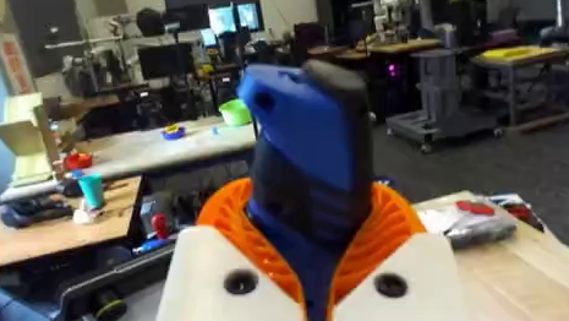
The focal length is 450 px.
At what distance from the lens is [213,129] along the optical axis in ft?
8.785

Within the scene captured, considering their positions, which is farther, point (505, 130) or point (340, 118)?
point (505, 130)

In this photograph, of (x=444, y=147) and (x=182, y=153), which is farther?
(x=444, y=147)

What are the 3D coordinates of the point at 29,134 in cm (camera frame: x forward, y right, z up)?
(215.5, -119.5, 12.4)

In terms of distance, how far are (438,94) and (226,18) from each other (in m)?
2.843

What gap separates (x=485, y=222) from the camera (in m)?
0.850

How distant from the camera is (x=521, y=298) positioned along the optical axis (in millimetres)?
672

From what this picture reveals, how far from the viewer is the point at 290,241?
145mm

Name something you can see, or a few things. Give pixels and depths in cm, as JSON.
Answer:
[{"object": "screwdriver", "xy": [310, 178], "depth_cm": 13.8}]

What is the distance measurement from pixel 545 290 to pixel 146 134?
8.054ft

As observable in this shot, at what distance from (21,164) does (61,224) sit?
80.9 centimetres

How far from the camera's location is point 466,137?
156.99 inches

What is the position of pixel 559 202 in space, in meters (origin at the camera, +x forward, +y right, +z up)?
(2.601, 1.641, -0.252)

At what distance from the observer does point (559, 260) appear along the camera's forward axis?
75.0 cm

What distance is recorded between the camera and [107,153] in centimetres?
242.1

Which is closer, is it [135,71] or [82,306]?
[82,306]

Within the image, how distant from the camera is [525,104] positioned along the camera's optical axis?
4121mm

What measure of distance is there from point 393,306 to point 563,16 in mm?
4896
